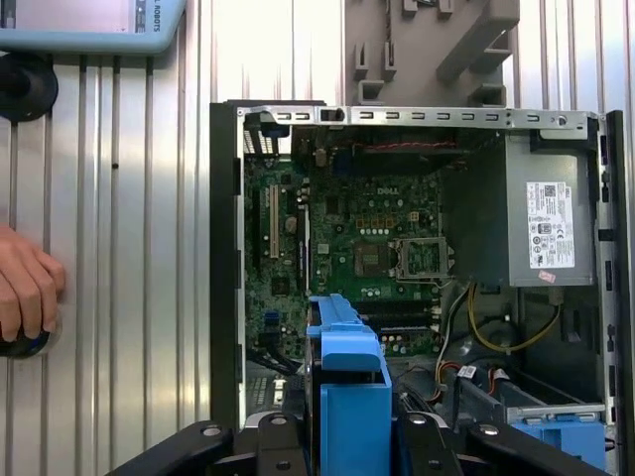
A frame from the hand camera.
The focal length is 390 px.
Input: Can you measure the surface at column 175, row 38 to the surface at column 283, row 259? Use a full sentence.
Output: The surface at column 283, row 259 lies at a distance from the surface at column 175, row 38 of about 31.3 cm.
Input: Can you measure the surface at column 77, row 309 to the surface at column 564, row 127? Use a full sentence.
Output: The surface at column 564, row 127 lies at a distance from the surface at column 77, row 309 of about 55.4 cm.
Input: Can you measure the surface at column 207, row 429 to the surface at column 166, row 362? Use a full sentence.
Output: The surface at column 166, row 362 lies at a distance from the surface at column 207, row 429 of about 40.5 cm.
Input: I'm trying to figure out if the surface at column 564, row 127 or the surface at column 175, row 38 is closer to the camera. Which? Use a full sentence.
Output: In the depth comparison of the surface at column 564, row 127 and the surface at column 175, row 38, the closer one is the surface at column 564, row 127.
